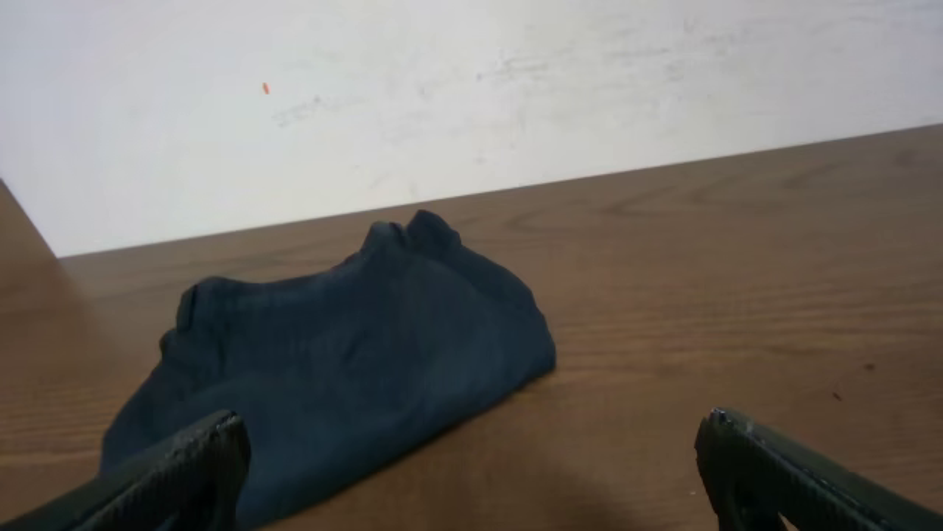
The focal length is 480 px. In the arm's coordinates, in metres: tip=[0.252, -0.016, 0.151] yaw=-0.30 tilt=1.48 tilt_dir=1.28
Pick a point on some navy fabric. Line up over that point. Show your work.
Navy fabric: pixel (355, 354)
Spot straight below the gripper: below the picture
Error right in the picture ≈ -0.094 m
Error up in the picture ≈ 0.178 m
Picture right, in the arm's axes = (cos(yaw), sin(yaw)) = (cos(-0.30), sin(-0.30)) = (0.955, -0.296)
Picture up, in the arm's axes = (-sin(yaw), cos(yaw)) = (0.296, 0.955)
Move = error right * picture right + error up * picture up = -0.094 * (0.955, -0.296) + 0.178 * (0.296, 0.955) = (-0.037, 0.198) m
New position = tip + move = (0.252, -0.016) + (-0.037, 0.198) = (0.215, 0.182) m
Distance to move = sqrt((-0.037)^2 + 0.198^2) = 0.201 m
Lined up already (within 0.02 m)? 0.201 >= 0.02, so no
